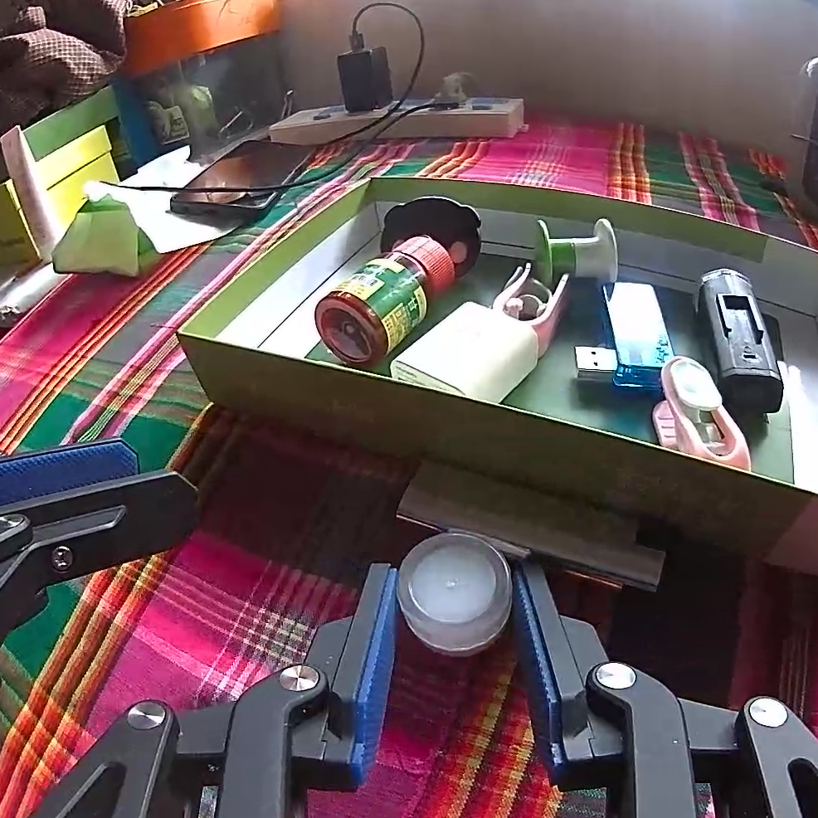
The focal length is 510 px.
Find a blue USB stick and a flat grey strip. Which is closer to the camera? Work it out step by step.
Blue USB stick: pixel (635, 338), depth: about 16.8 cm
Flat grey strip: pixel (527, 518), depth: about 13.4 cm
Compare the depths: 13.4 < 16.8
Answer: flat grey strip
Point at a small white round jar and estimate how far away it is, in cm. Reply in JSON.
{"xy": [453, 601], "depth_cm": 11.3}
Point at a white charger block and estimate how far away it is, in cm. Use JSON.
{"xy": [470, 353], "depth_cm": 16.0}
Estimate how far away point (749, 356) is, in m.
0.153
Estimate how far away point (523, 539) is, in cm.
13.0
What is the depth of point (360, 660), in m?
0.084
